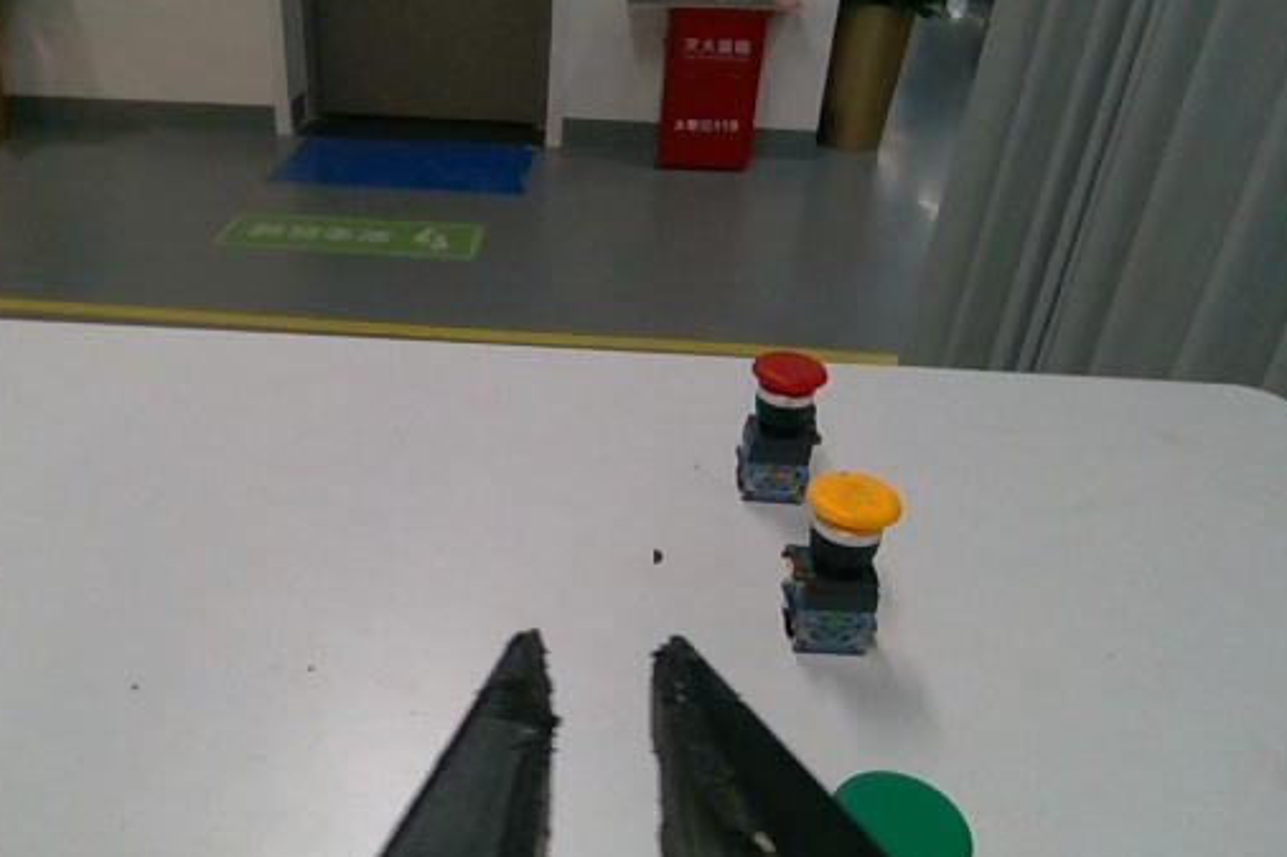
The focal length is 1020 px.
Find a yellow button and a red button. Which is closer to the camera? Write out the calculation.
Yellow button: at (850, 502), depth ~ 40.1 cm
Red button: at (792, 375), depth ~ 50.2 cm
Depths: 40.1 < 50.2
Answer: yellow button
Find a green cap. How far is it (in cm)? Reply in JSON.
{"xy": [906, 817], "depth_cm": 27.1}
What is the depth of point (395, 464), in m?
0.559
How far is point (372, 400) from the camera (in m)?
0.620
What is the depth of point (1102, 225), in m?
1.187
